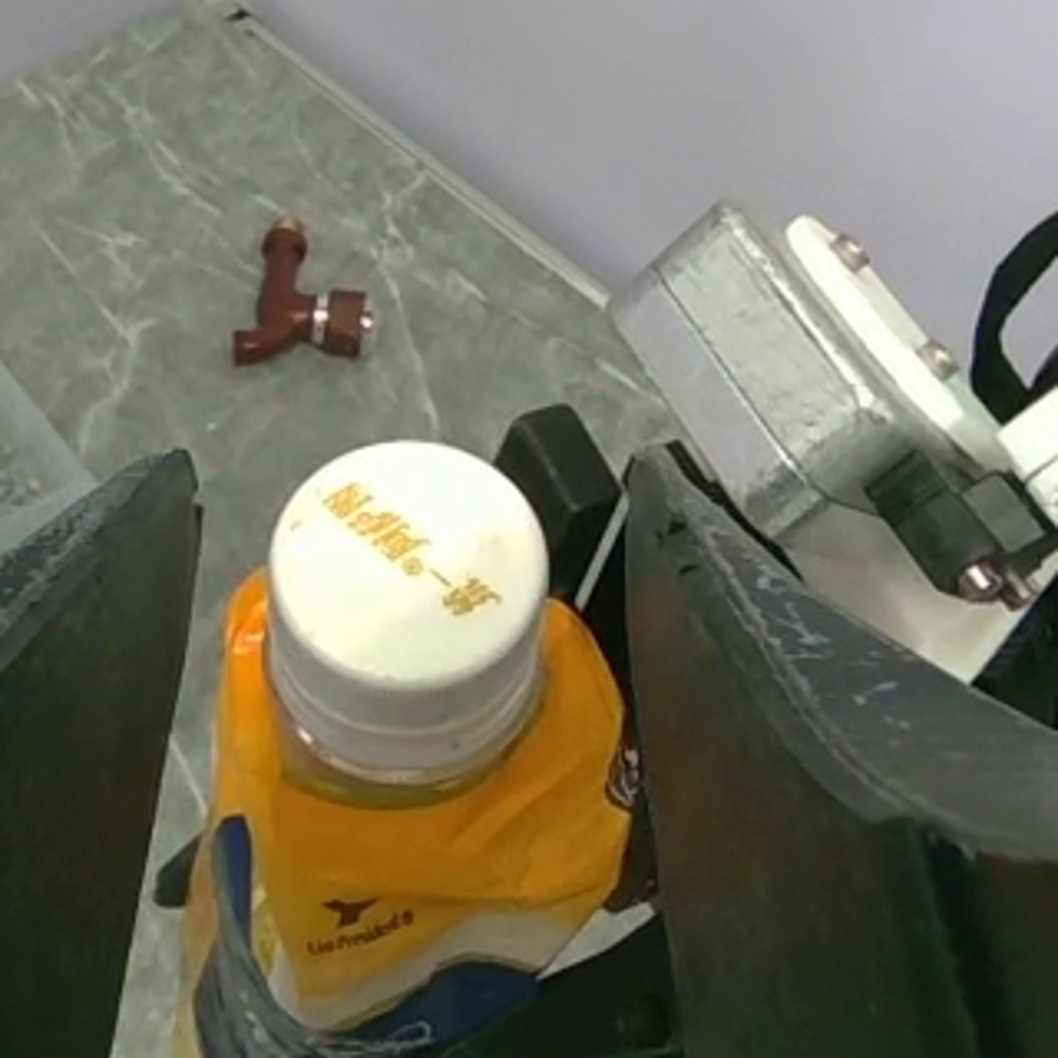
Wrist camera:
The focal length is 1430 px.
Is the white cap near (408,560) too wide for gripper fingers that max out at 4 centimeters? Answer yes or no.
No

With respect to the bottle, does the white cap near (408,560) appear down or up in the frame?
up

